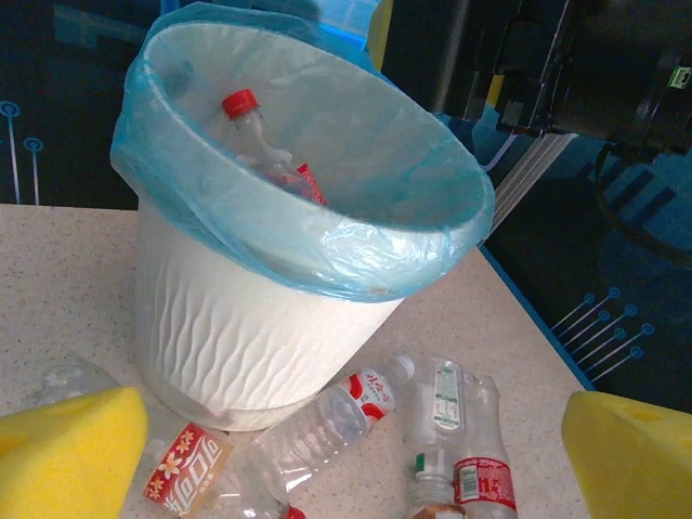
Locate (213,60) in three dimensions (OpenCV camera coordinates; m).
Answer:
(-0.110, -0.166, 0.349)

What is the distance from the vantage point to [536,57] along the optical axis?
0.515 feet

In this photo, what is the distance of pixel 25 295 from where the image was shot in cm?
42.7

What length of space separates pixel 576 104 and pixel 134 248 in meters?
0.503

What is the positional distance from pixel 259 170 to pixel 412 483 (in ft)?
1.201

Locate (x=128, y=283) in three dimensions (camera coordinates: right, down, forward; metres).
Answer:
(-0.252, 0.028, 0.485)

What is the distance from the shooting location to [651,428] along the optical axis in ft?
0.231

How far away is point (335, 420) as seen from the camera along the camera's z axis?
1.380 ft

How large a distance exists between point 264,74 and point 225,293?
9.02 inches

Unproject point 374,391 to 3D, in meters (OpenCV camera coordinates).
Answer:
(0.030, 0.139, 0.444)

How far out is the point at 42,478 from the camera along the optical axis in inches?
2.57

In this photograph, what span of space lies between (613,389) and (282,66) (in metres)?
0.718

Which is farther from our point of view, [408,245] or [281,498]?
[281,498]

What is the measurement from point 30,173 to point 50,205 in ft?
0.159

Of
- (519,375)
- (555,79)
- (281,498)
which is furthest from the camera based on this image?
(519,375)

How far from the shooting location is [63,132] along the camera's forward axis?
0.462m

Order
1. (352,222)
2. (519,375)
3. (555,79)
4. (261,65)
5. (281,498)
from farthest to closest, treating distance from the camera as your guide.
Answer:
1. (519,375)
2. (261,65)
3. (281,498)
4. (352,222)
5. (555,79)

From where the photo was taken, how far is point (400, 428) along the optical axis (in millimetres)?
500

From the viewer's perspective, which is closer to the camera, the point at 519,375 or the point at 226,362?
the point at 226,362

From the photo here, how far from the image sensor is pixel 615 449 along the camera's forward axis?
76 mm

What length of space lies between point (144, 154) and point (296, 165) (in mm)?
230

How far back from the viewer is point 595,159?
72.6 centimetres
